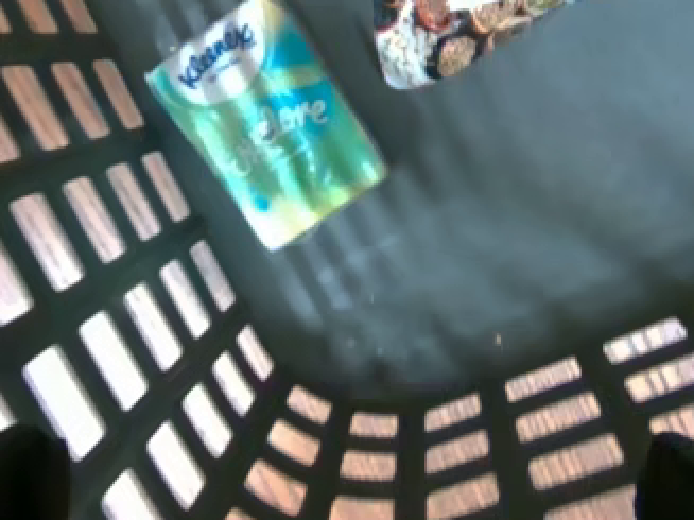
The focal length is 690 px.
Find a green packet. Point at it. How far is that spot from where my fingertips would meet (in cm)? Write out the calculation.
Where the fingertips would meet: pixel (335, 466), depth ≈ 9.5 cm
Green packet: pixel (247, 94), depth ≈ 22.6 cm
Ahead = object depth − fingertip depth = 22.6 − 9.5 = 13.1 cm
Right of the fingertips ≈ -3.0 cm
Down from the fingertips ≈ -7.6 cm
Straight-line distance = √(ahead² + right² + down²) = √(13.1² + (-3.0)² + (-7.6)²) = 15.4 cm
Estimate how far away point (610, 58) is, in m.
0.237
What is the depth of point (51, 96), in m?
0.200
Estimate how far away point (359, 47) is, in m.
0.246
